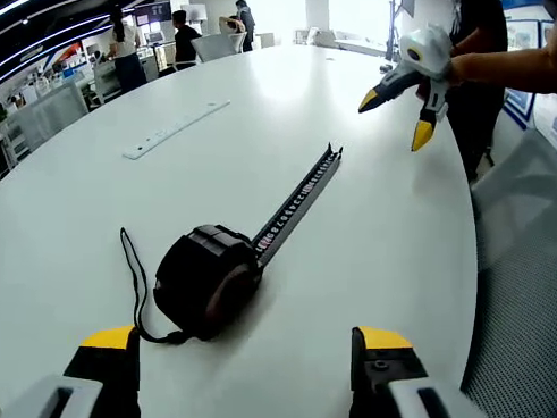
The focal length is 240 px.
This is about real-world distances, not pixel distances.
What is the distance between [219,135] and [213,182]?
0.15 meters

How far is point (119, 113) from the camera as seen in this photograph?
2.007 feet

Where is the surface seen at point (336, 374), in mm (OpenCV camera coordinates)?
(51, 134, 160)

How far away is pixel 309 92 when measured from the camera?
0.64m

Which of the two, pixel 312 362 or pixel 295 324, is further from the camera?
pixel 295 324

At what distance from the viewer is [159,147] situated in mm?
413

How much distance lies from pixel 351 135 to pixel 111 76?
10.465 feet

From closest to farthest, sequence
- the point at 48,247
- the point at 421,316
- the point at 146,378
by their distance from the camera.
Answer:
the point at 146,378 → the point at 421,316 → the point at 48,247

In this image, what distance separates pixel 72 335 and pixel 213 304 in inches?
7.25

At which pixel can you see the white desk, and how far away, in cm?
(75, 205), 29.9 cm

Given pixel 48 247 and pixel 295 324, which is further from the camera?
pixel 48 247

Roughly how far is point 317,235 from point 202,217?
0.14 meters

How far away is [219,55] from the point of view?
1366mm

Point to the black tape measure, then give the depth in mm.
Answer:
(204, 281), 141 mm

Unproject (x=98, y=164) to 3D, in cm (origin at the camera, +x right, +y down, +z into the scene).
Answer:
(-36.4, -9.8, 38.5)

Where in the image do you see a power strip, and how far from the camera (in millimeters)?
(175, 130), 463 millimeters

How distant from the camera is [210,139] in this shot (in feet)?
1.40

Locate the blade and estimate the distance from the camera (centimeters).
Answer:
(298, 195), 29.5 centimeters

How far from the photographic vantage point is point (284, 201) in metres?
0.30

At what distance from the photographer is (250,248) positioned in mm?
178

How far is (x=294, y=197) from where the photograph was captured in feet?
0.97
